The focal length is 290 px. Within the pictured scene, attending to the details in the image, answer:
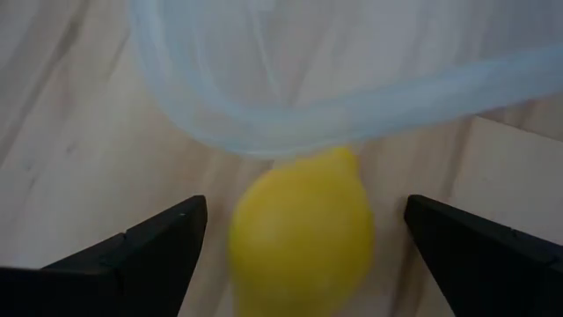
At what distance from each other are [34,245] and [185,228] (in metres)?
0.076

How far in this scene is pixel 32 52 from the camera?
128 millimetres

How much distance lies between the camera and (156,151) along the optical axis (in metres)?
0.117

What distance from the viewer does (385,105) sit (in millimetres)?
117

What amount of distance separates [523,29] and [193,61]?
14.2 cm

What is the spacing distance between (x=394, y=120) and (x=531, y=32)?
7.0 centimetres

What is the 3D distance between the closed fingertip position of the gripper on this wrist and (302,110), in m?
0.041

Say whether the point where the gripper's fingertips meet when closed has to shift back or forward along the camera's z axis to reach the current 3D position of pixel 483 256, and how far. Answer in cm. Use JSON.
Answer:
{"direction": "back", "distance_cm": 3.7}

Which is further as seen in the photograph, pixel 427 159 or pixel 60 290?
pixel 427 159

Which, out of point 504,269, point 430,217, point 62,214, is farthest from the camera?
point 62,214

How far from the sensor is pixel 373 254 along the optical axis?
107 millimetres

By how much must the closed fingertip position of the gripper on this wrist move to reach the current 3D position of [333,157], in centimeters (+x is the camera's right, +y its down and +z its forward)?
(0.9, -2.1, 0.1)

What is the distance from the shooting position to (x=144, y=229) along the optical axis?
7.5 cm

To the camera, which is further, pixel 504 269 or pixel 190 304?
pixel 190 304

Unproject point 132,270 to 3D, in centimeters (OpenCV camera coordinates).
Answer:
(-3.3, 2.4, 6.2)

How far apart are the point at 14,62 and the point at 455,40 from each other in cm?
19.5

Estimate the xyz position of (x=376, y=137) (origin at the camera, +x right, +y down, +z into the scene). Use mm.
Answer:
(37, -9, 114)

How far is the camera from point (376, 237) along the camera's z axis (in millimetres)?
108

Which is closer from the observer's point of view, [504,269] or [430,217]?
[504,269]

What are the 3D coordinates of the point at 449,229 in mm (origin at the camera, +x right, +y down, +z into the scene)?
(49, 20, 84)

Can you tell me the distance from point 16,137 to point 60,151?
0.070 feet

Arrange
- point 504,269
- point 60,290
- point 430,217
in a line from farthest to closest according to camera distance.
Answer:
1. point 430,217
2. point 504,269
3. point 60,290

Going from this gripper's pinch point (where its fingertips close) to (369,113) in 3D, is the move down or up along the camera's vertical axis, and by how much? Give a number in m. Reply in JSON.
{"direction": "up", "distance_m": 0.039}

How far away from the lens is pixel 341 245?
101 mm

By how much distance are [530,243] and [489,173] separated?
0.050 meters

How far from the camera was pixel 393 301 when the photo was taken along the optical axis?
0.339ft

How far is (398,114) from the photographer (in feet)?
0.380
